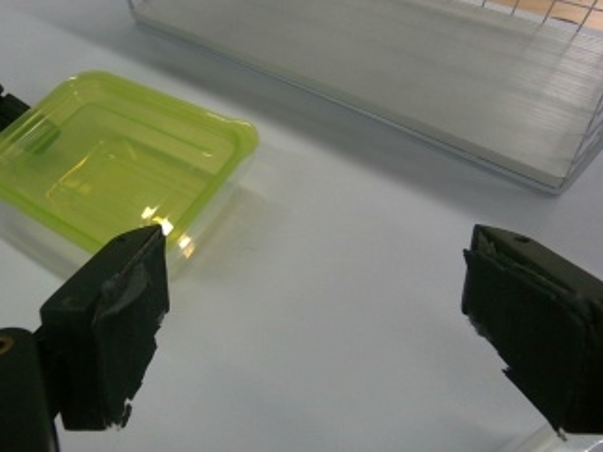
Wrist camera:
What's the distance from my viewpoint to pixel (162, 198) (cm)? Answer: 27.5
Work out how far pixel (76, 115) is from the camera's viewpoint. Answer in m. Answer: 0.316
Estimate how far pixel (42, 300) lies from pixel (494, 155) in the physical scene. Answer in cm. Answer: 30.1
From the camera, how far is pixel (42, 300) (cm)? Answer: 24.1
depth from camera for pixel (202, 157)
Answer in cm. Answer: 29.2
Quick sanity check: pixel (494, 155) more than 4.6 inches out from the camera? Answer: Yes
